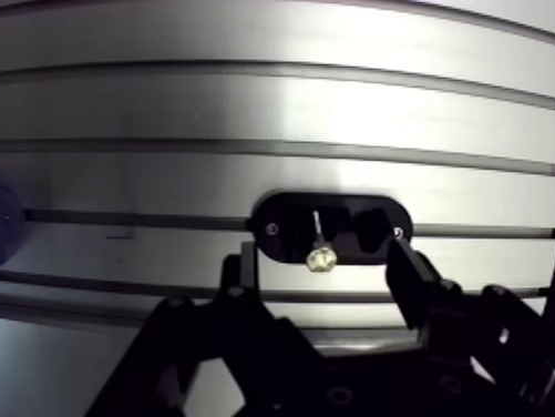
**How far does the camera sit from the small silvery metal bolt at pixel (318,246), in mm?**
230mm

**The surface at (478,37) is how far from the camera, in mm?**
251mm

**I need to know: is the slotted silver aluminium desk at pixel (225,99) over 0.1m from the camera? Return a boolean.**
true

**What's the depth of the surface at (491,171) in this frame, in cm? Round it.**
27cm

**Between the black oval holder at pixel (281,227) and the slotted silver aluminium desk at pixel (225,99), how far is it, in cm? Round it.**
9cm

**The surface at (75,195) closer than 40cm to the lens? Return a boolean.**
true

